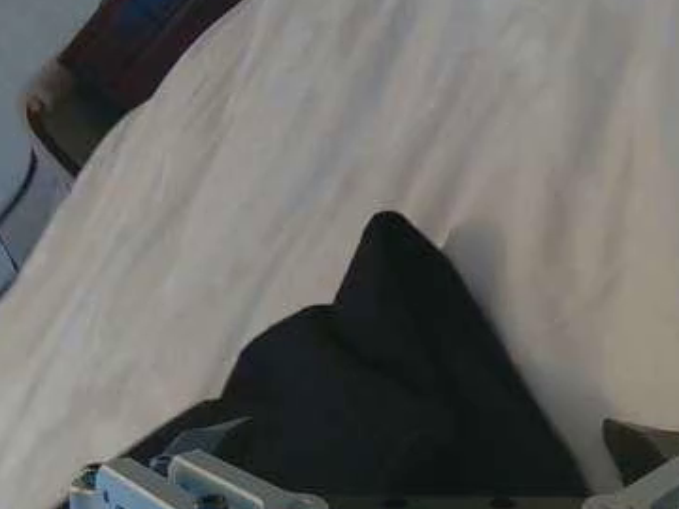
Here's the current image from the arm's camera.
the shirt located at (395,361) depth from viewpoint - 249 millimeters.
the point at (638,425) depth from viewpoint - 174 millimeters.
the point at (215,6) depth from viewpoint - 2929 millimeters.
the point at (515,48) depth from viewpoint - 351 millimeters.
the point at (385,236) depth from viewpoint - 279 millimeters.
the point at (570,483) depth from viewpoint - 184 millimeters.
